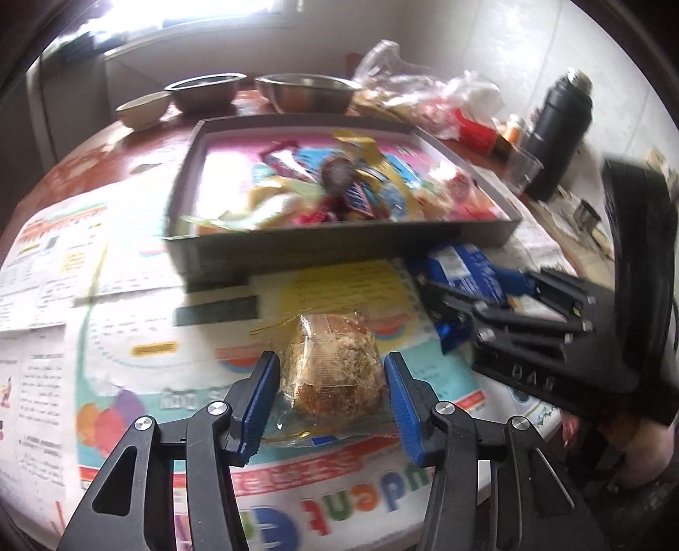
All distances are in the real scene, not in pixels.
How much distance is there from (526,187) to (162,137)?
0.63m

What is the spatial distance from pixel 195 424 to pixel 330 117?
0.34 m

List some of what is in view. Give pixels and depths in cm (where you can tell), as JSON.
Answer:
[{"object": "shallow grey box", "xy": [340, 248], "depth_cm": 16.1}, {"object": "black flask", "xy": [560, 127]}, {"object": "small pale bowl", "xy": [143, 108], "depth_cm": 27.1}]

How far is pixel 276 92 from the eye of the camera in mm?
307

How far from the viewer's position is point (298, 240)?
143mm

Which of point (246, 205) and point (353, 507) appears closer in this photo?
point (353, 507)

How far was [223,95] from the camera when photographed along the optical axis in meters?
0.36

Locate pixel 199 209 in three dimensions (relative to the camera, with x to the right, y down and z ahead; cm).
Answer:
(-10.4, -6.3, 17.7)

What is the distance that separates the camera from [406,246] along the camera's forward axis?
179mm

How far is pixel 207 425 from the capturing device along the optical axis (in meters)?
0.06

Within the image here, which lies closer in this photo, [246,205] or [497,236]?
[246,205]

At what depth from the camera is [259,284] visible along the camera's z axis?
155mm

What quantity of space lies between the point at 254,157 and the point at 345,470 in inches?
10.81

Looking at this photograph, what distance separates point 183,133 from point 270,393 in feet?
1.34

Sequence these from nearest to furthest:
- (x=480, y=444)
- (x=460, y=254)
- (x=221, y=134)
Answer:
(x=480, y=444), (x=460, y=254), (x=221, y=134)

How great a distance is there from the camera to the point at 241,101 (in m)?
0.43

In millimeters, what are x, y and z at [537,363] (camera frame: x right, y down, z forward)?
(83, 30, 80)

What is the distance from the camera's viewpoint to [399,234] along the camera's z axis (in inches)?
6.43
